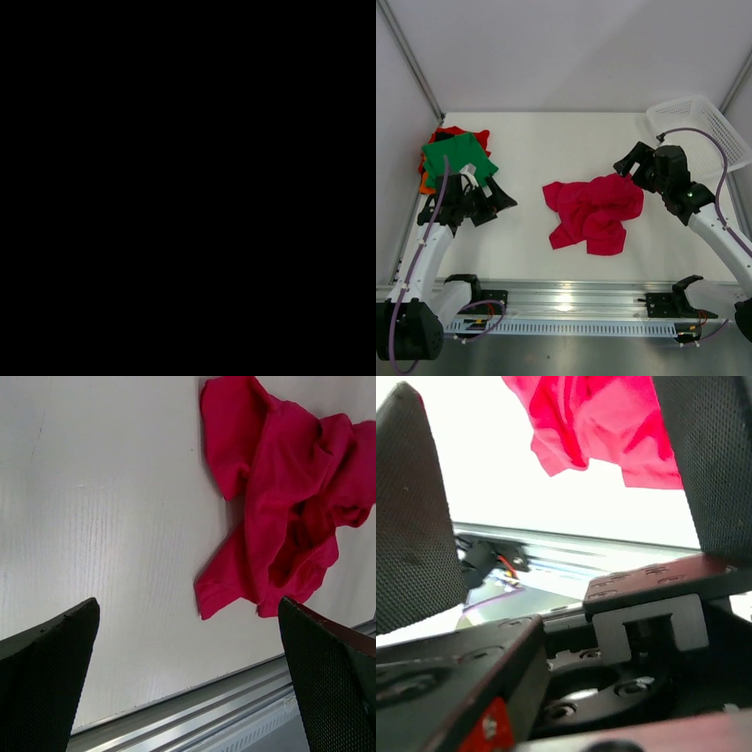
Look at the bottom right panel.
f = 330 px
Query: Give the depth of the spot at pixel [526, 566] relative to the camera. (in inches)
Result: The camera is 17.6 in from the spot at pixel [526, 566].
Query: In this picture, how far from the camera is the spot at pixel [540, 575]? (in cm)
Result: Roughly 43.2 cm.
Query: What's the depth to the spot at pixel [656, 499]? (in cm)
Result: The camera is 33.6 cm from the spot at pixel [656, 499].
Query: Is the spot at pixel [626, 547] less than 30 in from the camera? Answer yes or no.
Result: yes
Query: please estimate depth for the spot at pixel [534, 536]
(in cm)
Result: 43.1 cm, roughly.
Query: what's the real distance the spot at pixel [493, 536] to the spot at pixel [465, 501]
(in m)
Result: It comes to 0.088 m.
